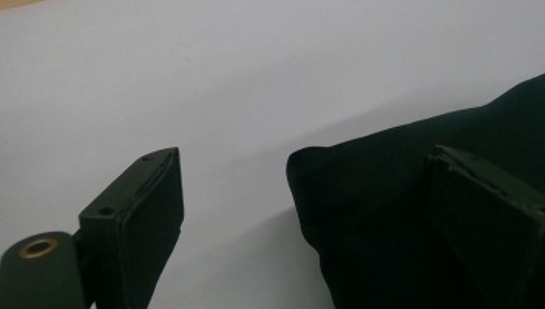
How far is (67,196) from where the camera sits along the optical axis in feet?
0.519

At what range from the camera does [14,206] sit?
0.506 ft

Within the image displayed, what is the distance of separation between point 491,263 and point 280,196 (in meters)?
0.101

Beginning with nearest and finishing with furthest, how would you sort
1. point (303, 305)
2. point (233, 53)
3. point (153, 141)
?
point (303, 305) < point (153, 141) < point (233, 53)

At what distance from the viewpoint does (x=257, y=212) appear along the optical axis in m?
0.160

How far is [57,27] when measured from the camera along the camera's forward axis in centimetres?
21.9

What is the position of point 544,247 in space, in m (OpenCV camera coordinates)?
(0.051, 0.018, 0.064)

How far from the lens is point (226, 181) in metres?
0.167

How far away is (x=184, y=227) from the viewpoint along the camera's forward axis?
0.505ft

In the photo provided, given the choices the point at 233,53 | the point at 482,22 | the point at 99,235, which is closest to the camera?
the point at 99,235

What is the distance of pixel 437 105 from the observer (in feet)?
0.658

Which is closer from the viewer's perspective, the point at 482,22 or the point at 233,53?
the point at 233,53

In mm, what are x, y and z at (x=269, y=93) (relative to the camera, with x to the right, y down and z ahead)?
(-2, -36, 199)

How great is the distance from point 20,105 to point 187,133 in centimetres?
9.6

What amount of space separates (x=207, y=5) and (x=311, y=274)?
0.195 m

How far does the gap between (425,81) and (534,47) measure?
0.315 ft

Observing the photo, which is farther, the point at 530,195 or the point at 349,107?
the point at 349,107

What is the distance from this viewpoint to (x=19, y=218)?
15.2 centimetres

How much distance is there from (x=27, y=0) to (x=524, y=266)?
34.7 centimetres

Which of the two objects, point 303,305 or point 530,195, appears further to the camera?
point 303,305

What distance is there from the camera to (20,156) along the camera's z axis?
0.168 meters

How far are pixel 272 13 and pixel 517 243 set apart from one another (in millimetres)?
214

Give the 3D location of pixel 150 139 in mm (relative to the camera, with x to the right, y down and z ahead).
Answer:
(-65, -8, 177)
